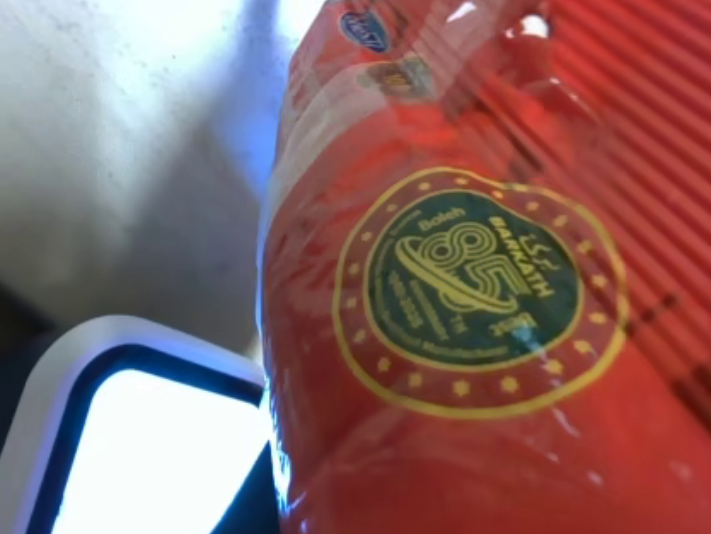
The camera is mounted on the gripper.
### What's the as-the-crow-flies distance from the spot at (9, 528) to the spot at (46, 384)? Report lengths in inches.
1.2 in

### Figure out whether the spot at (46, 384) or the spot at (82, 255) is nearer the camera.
the spot at (46, 384)

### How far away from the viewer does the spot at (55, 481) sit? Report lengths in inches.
4.8 in

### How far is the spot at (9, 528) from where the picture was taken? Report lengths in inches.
4.4 in

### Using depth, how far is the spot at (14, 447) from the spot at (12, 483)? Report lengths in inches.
0.3 in

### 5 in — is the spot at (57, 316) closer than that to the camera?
no

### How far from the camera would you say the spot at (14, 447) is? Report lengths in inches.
4.6 in

